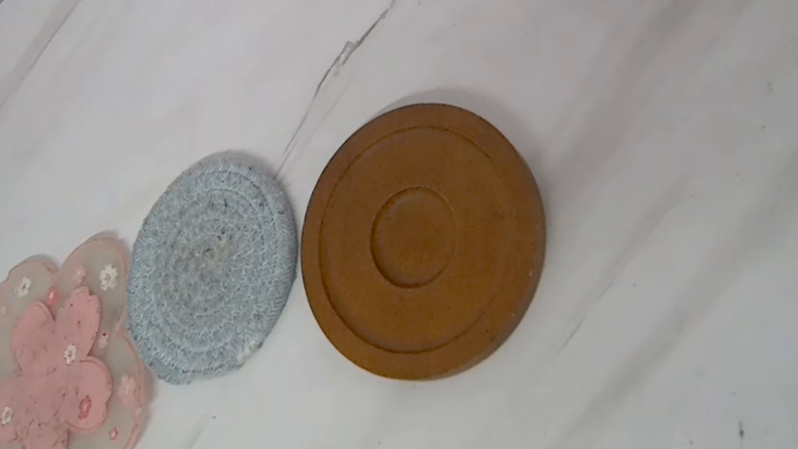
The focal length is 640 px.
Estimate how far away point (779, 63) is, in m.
0.229
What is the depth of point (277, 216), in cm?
31.1
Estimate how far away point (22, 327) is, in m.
0.384
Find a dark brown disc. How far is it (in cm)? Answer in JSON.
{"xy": [427, 215], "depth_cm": 27.1}
